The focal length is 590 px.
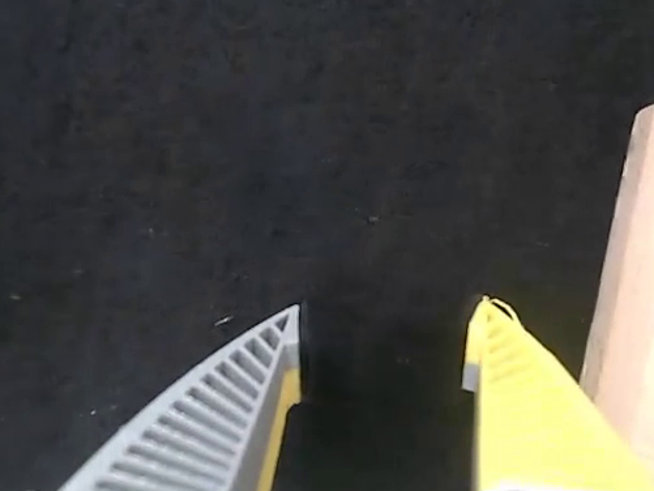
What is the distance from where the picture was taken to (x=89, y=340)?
0.445ft

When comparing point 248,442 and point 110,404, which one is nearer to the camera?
point 248,442

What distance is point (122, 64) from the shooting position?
13.9 cm

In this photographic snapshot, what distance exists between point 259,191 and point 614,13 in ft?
0.325

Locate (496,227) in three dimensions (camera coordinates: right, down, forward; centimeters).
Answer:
(4.1, -0.4, 14.2)

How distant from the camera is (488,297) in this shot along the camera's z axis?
0.463ft

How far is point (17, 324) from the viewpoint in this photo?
135 millimetres

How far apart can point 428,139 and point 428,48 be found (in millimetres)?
22

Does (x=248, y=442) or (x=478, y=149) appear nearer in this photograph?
(x=248, y=442)

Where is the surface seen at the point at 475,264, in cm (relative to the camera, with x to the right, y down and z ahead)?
(3.6, 0.5, 14.2)

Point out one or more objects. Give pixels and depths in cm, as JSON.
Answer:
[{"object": "tray", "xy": [616, 251], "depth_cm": 14.1}]

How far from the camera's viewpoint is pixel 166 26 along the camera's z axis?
0.460 ft

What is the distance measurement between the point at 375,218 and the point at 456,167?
0.023 m

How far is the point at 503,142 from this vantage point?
0.143m

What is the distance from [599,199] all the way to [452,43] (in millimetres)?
52

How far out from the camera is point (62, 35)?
5.47 inches

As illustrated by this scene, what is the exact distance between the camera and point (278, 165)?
0.460ft
